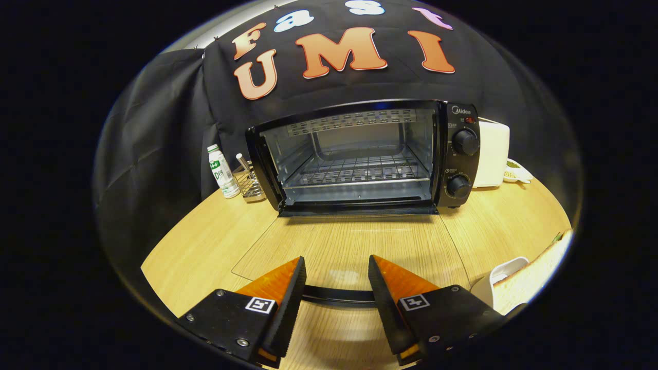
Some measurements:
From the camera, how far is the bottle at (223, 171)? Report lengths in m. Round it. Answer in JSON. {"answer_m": 0.40}
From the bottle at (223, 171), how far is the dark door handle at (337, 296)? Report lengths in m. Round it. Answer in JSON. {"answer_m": 0.45}
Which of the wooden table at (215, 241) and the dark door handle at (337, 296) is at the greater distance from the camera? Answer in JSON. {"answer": "wooden table"}
